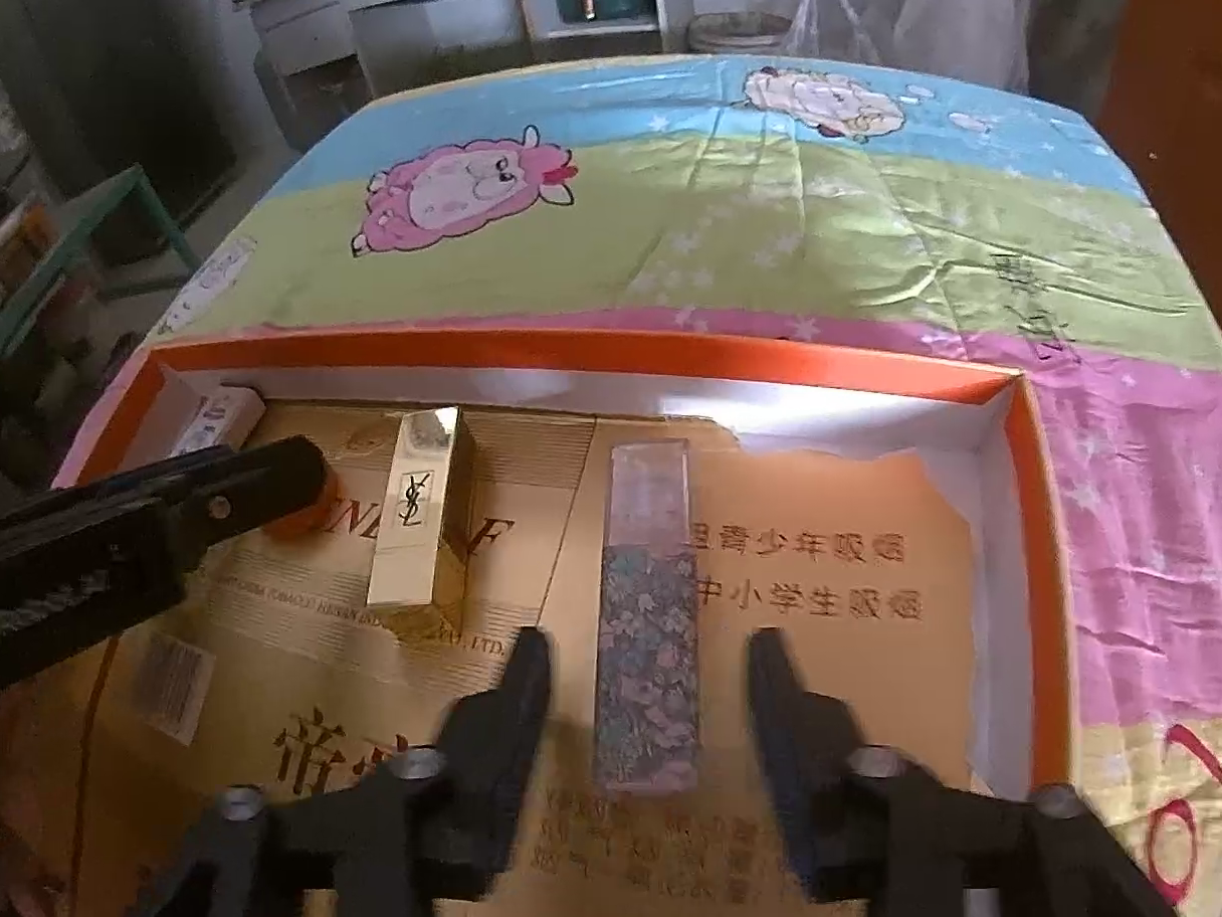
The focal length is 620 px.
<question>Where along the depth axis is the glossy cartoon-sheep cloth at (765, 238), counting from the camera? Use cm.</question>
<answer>21.8 centimeters</answer>
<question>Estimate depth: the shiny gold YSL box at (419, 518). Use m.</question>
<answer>0.142 meters</answer>
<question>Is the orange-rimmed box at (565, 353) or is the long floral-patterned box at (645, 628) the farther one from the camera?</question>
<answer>the orange-rimmed box</answer>
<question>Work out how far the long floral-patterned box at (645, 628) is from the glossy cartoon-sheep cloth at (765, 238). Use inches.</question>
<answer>6.4 inches</answer>
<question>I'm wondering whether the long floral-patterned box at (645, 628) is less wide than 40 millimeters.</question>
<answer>yes</answer>
